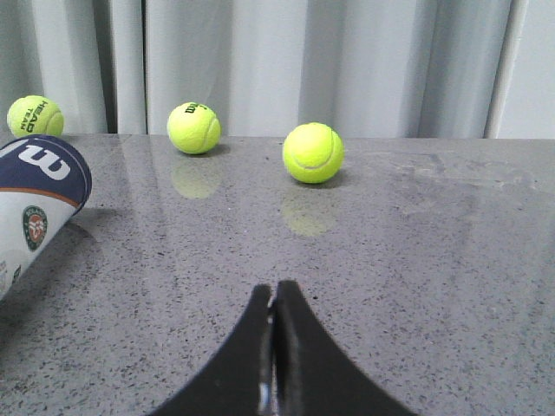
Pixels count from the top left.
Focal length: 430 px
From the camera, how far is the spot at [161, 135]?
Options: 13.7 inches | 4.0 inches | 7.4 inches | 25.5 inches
25.5 inches
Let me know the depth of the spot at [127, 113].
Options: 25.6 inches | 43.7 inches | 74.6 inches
25.6 inches
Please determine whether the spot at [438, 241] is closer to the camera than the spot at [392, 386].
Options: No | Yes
No
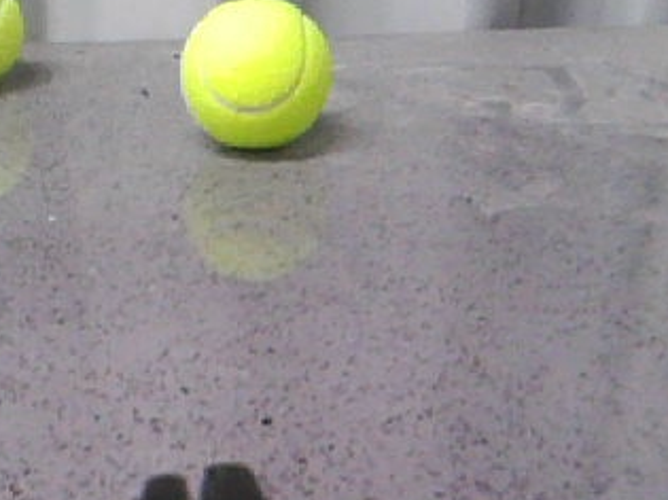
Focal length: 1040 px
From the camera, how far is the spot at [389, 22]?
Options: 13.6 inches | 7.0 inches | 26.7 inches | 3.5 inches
26.7 inches
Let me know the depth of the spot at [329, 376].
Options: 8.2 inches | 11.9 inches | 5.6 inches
11.9 inches
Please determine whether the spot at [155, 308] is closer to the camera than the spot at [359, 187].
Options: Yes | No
Yes
